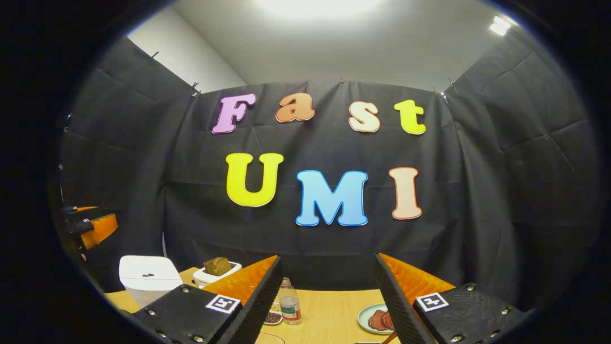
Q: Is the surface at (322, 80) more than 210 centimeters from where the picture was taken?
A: no
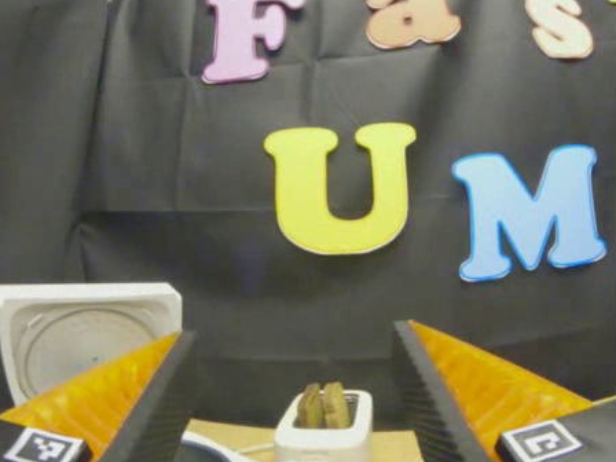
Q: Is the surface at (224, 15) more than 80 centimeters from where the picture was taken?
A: yes
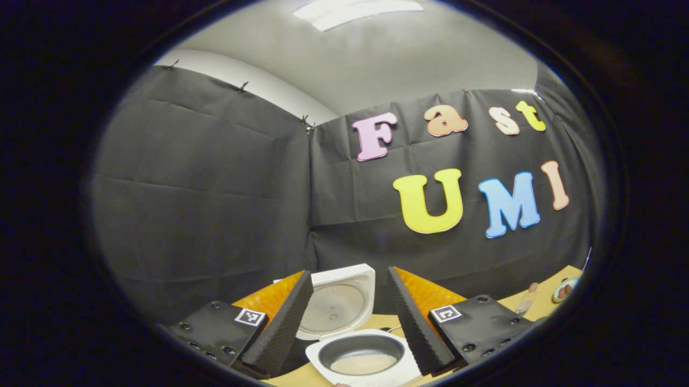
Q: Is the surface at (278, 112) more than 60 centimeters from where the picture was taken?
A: yes
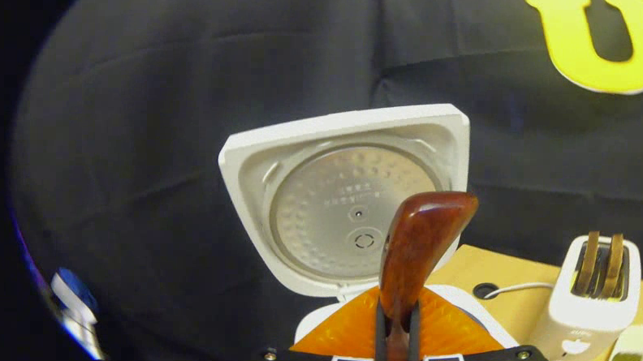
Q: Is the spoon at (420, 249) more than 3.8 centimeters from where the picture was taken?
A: yes
